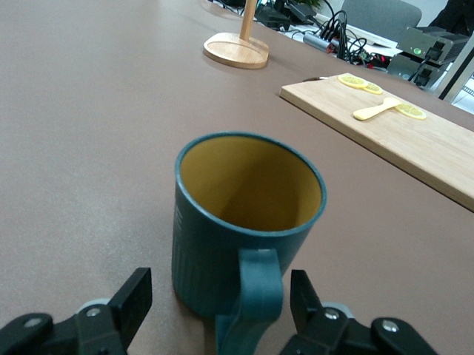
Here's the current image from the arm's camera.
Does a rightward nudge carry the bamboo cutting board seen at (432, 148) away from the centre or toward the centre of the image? Away from the centre
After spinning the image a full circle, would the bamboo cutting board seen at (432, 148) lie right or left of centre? Right
